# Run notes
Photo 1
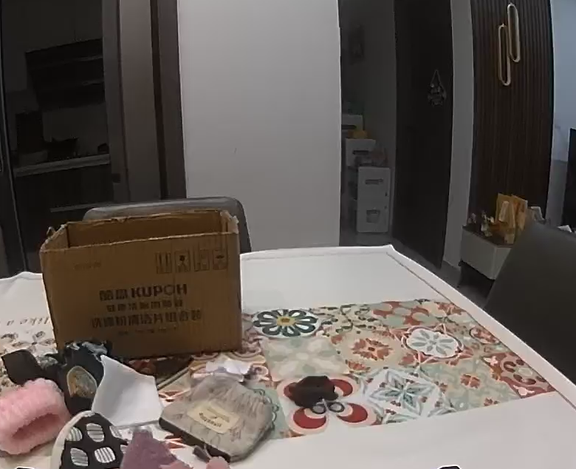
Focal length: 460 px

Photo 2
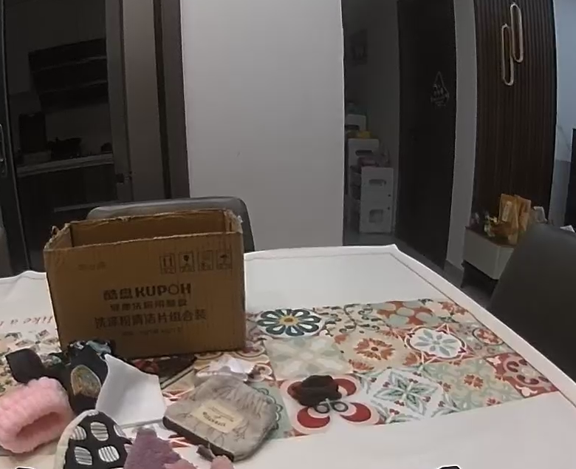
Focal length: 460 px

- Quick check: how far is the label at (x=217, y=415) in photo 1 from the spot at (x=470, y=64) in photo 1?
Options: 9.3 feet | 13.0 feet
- 9.3 feet
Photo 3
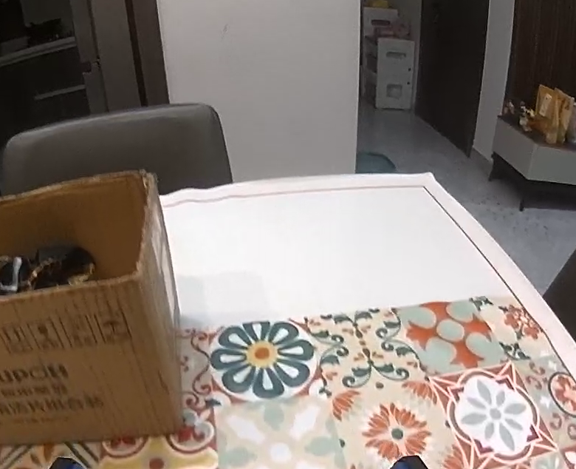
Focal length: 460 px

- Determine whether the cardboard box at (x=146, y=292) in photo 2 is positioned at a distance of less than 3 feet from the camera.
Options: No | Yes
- Yes
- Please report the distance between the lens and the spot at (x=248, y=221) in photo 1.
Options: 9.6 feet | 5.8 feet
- 5.8 feet
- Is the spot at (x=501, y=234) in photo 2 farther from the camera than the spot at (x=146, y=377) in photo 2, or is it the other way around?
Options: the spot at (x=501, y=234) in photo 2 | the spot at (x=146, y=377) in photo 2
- the spot at (x=501, y=234) in photo 2
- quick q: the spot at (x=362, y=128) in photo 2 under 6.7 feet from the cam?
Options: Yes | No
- No
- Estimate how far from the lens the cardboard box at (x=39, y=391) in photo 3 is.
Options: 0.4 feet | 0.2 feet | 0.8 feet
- 0.8 feet
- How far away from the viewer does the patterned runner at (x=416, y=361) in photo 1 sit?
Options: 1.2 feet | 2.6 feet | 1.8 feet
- 1.8 feet
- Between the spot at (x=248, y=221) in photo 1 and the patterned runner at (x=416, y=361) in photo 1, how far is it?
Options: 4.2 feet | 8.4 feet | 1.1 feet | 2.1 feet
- 4.2 feet
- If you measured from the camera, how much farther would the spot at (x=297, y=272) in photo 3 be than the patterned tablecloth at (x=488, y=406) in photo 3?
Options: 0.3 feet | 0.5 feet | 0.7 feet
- 0.5 feet
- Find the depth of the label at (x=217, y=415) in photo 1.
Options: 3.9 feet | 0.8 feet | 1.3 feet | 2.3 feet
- 1.3 feet
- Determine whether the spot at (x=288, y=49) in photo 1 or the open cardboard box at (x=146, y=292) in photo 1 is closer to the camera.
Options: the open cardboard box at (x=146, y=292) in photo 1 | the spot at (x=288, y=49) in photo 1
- the open cardboard box at (x=146, y=292) in photo 1
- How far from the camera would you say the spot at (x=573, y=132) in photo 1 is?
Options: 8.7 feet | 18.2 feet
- 8.7 feet
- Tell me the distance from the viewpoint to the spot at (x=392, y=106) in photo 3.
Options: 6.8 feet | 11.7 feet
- 11.7 feet
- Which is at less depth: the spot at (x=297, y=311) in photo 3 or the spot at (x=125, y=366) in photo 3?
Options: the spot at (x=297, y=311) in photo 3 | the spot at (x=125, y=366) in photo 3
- the spot at (x=125, y=366) in photo 3
